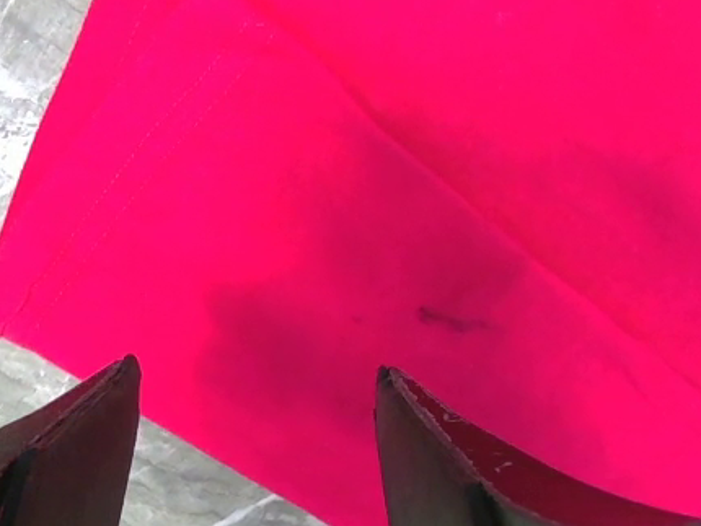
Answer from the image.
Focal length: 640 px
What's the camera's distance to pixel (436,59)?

178 millimeters.

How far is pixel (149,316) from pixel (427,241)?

87 millimeters.

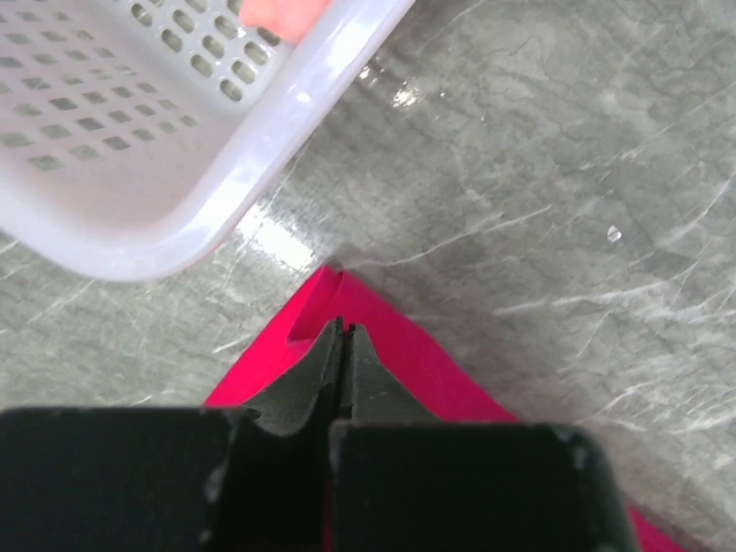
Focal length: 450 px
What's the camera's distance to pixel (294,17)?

161 millimeters.

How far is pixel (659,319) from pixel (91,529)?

254 millimeters.

